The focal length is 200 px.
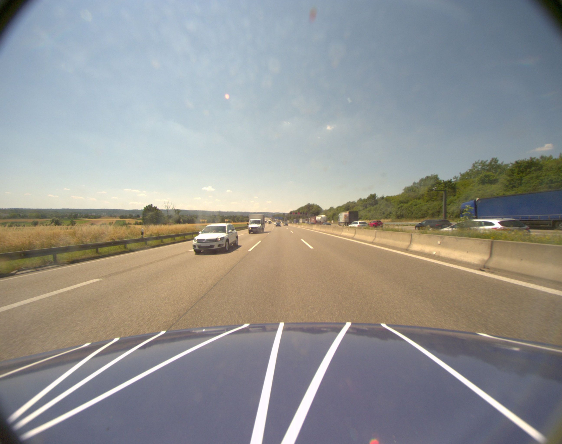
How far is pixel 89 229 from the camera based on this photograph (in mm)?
16134

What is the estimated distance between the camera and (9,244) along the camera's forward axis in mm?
10005

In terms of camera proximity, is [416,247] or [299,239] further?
[299,239]

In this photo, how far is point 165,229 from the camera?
25169mm

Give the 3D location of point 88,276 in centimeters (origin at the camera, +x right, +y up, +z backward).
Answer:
(-702, -188, -715)

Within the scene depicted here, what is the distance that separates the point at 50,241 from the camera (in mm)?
11340

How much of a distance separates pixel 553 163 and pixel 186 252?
59.8 metres

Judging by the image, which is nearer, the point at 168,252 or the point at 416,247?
the point at 416,247

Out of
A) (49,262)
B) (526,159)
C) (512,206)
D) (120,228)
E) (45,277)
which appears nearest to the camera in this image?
(45,277)

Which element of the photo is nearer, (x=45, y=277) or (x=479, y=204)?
(x=45, y=277)

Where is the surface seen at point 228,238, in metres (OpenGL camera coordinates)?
(-3.15, -0.86, -11.67)

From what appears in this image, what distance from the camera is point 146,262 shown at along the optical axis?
949 centimetres

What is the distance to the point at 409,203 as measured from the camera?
57.2 meters

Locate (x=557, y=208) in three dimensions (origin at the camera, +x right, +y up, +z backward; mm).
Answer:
(26190, 1537, -18779)

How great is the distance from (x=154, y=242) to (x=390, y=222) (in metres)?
48.0

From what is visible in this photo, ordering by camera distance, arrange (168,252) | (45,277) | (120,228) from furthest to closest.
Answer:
(120,228), (168,252), (45,277)

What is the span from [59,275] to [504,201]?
38.5 meters

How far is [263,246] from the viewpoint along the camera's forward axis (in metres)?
13.9

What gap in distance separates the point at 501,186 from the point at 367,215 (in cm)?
4249

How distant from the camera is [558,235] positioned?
234 inches

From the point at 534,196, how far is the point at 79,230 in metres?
42.1

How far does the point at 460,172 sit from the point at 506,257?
245 ft

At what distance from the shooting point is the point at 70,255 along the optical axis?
10706 millimetres
